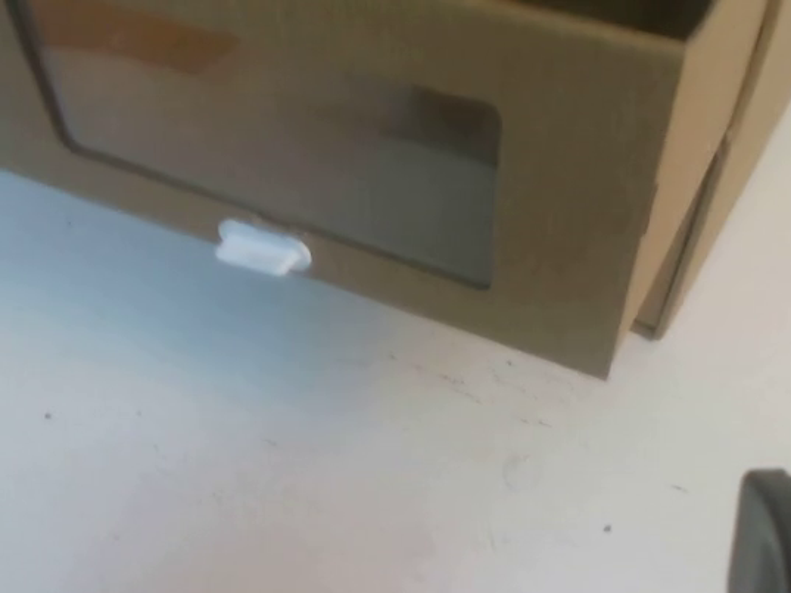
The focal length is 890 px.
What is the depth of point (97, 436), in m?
0.468
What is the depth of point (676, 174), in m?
0.269
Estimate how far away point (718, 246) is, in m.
0.582
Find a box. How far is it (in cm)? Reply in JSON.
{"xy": [486, 165], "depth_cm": 25.7}
